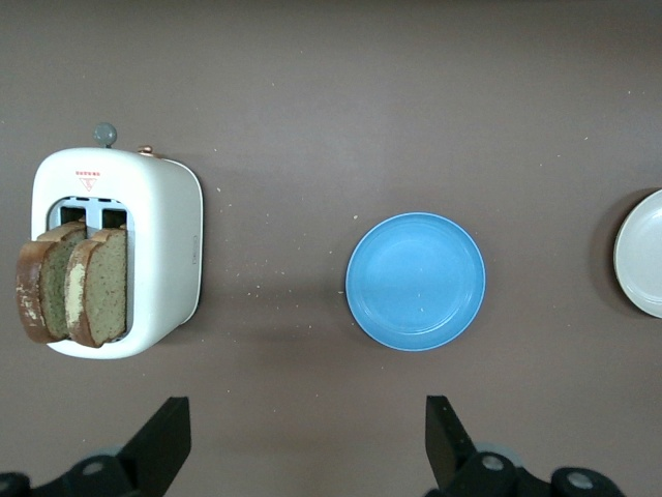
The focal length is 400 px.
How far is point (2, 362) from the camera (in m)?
0.58
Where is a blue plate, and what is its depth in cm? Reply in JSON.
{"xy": [415, 284], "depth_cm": 58.2}
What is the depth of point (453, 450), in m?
0.11
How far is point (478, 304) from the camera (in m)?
0.57
